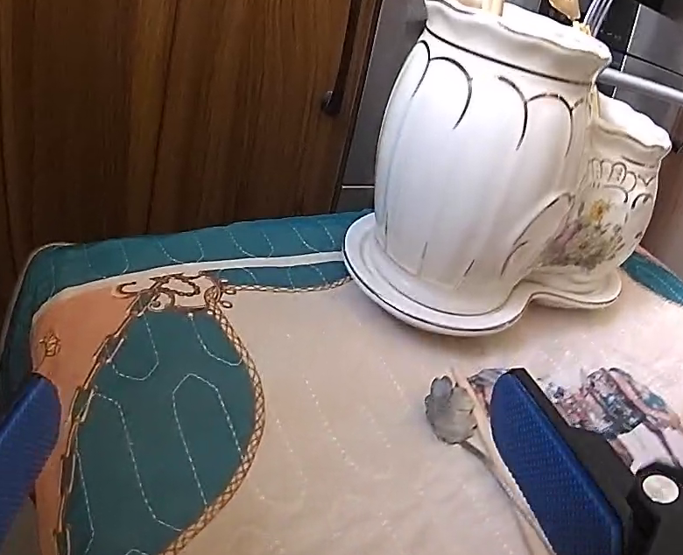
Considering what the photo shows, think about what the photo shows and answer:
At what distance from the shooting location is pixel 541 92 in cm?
18.5

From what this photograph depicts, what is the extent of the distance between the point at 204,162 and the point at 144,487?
0.376m

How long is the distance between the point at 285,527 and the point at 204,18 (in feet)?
1.284

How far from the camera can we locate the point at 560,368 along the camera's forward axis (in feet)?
0.869

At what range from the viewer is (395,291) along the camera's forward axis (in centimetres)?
25.6

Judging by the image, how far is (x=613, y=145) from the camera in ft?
0.771

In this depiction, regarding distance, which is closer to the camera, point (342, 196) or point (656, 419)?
point (656, 419)

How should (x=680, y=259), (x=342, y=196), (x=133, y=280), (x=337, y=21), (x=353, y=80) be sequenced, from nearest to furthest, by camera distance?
(x=133, y=280) < (x=337, y=21) < (x=353, y=80) < (x=342, y=196) < (x=680, y=259)

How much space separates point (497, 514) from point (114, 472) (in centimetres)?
14.0

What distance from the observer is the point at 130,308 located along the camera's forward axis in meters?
0.224

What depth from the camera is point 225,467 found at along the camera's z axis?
0.580 feet

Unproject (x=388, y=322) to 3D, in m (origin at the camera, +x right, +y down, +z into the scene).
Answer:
(0.023, 0.022, 0.263)

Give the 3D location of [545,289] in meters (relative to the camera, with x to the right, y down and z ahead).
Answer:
(0.112, 0.008, 0.282)

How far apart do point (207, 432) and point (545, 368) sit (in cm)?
17.2

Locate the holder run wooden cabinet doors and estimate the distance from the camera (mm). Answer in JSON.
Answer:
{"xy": [102, 8], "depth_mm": 360}

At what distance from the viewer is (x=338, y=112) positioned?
508 mm

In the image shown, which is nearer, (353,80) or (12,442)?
(12,442)

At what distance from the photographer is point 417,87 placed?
20.8 centimetres
